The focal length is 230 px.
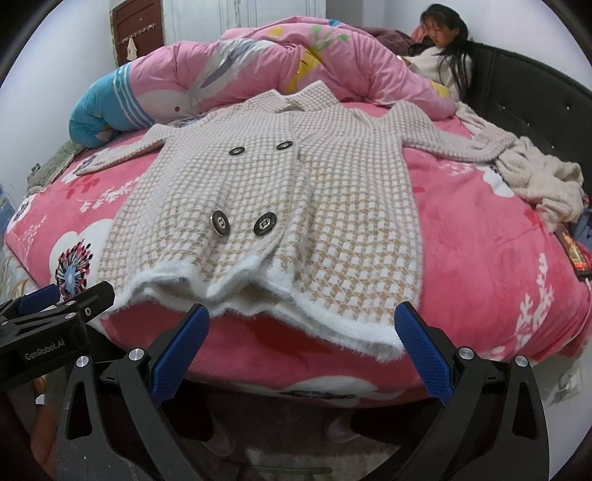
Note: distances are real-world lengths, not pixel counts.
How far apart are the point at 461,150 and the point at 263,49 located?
24.24 inches

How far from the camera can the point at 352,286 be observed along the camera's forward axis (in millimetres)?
178

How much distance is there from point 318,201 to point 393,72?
60.9 cm

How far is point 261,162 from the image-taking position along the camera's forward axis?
0.905ft

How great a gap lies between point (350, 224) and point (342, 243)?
22 mm

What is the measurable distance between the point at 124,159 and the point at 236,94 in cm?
41.3

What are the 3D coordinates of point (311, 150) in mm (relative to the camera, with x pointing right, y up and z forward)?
(19, 125, 292)

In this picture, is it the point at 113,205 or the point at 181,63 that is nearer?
the point at 113,205

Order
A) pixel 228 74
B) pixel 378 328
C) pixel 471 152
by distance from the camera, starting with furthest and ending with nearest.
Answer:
pixel 228 74 > pixel 471 152 > pixel 378 328

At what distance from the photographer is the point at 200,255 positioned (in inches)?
7.15

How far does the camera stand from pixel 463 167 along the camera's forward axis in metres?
0.342

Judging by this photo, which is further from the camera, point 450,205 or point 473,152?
point 473,152

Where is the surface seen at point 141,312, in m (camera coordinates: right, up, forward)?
(-0.150, -0.067, 0.174)

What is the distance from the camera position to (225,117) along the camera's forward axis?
1.546 ft

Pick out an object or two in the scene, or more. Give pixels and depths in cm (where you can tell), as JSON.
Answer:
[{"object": "cream knit", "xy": [547, 181]}, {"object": "pink floral blanket", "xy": [481, 237], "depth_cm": 21.4}, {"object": "dark-haired person", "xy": [448, 47]}, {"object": "black headboard", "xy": [536, 96]}, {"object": "pink quilt", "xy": [258, 70], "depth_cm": 54.3}]

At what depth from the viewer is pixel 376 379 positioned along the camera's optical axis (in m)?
0.171

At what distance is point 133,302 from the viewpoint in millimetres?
164

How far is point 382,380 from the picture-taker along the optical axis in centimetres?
17.0
